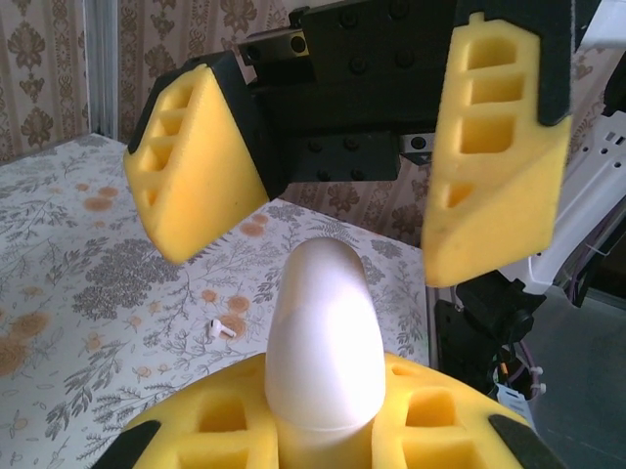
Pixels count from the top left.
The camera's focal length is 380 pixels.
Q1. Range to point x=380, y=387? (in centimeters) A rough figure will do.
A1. 7 cm or so.

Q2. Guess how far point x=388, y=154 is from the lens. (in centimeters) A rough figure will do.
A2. I'd estimate 15 cm.

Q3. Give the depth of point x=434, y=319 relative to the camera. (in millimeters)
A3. 569 mm.

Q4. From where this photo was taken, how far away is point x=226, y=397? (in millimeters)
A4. 70 mm or so.

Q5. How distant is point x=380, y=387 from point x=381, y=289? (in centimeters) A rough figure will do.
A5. Somewhere around 55 cm.

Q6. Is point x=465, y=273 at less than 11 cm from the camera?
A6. Yes

